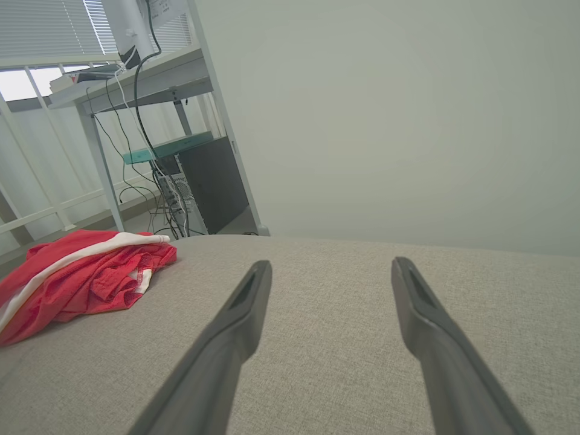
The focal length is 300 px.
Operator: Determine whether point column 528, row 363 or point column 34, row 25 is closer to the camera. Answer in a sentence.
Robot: It looks like point column 528, row 363 is nearer.
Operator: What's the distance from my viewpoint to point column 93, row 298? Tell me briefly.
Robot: Approximately 0.408 m.
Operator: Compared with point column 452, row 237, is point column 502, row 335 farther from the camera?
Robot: No.
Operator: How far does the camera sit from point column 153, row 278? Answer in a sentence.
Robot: I'd estimate 0.468 m.
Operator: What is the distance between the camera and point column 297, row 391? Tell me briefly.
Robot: 0.212 m, roughly.
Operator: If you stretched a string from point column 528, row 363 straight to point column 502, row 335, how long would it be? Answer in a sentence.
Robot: I'd say 0.029 m.
